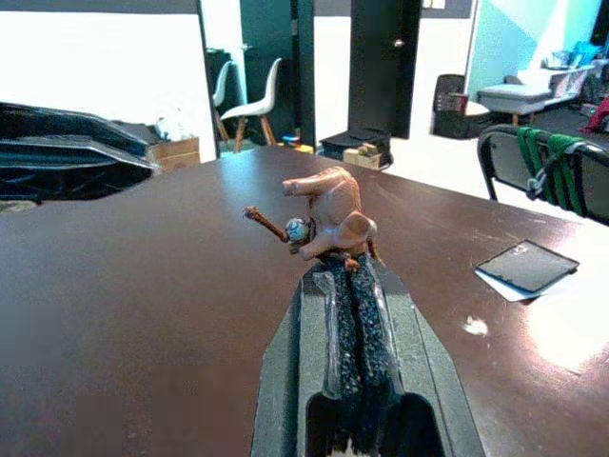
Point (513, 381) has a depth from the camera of 25.6 cm.
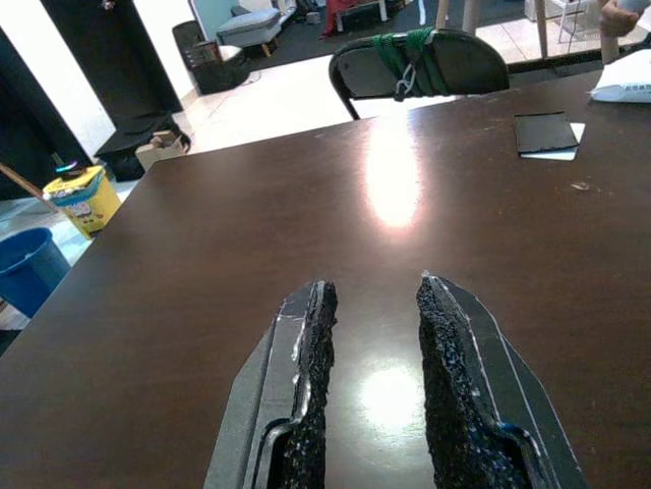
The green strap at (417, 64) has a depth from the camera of 81.8 cm.
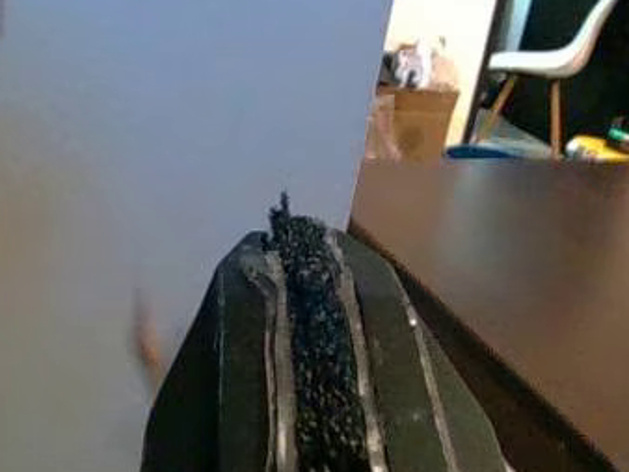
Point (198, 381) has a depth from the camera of 7.8 cm.
